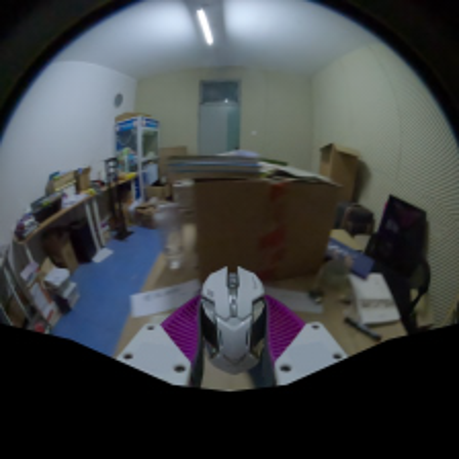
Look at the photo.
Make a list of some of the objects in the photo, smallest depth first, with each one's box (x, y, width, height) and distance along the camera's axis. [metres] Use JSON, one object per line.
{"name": "stack of books", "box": [168, 156, 94, 22], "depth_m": 0.394}
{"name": "brown cardboard box", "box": [195, 178, 143, 103], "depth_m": 0.456}
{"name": "white paper sheet", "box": [264, 285, 60, 29], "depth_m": 0.463}
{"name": "white paper sheet", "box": [131, 279, 70, 39], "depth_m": 0.464}
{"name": "clear plastic bottle", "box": [154, 203, 30, 65], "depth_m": 0.513}
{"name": "brown cardboard box", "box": [74, 168, 16, 25], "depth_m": 1.667}
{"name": "brown cardboard box", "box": [320, 143, 39, 58], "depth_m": 1.715}
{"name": "metal shelving unit", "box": [115, 115, 45, 88], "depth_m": 2.498}
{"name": "brown cardboard box", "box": [135, 205, 21, 25], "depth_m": 2.515}
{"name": "brown cardboard box", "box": [145, 184, 27, 17], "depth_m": 2.898}
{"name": "brown cardboard box", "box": [158, 145, 31, 33], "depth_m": 2.971}

